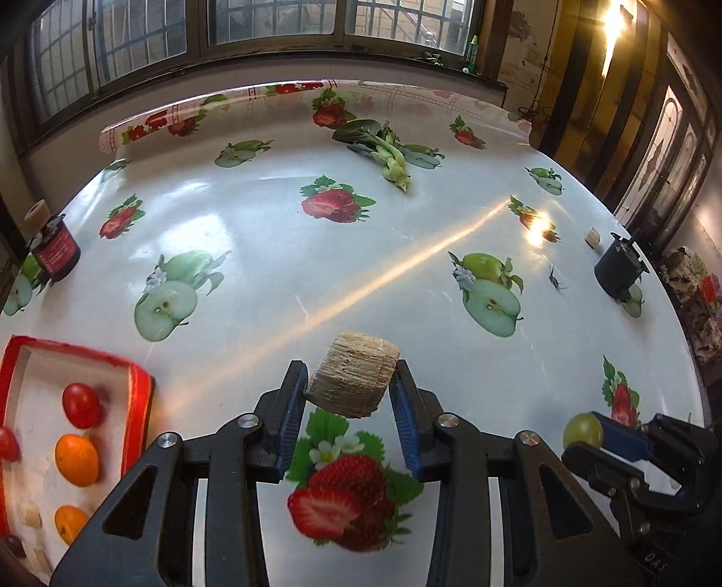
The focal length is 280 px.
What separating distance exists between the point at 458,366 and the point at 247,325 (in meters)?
0.148

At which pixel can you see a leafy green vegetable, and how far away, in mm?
(388, 154), 316 mm

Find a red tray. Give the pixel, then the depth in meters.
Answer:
(138, 398), 0.120 meters

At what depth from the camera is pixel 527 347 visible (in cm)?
18.7

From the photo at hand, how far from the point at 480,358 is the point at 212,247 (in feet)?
0.787

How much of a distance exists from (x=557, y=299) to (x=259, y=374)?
0.911 feet

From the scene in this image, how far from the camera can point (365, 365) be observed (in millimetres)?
104

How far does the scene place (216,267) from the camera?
21.5cm

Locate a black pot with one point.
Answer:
[618,271]

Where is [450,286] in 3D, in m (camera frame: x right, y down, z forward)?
(0.086, -0.008, 0.219)

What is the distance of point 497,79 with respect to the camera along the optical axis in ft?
2.765

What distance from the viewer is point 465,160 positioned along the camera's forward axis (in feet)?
1.265

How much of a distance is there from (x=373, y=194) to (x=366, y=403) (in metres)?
0.244

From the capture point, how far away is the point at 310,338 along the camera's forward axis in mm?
182

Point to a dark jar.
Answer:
(57, 251)

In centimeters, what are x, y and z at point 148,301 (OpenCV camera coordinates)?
(-16.5, 0.4, 18.9)

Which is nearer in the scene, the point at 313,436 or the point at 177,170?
the point at 313,436

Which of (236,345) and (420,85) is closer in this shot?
(236,345)

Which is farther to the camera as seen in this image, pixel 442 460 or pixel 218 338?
pixel 218 338

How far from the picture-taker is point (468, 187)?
32.9cm

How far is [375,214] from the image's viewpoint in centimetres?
26.8
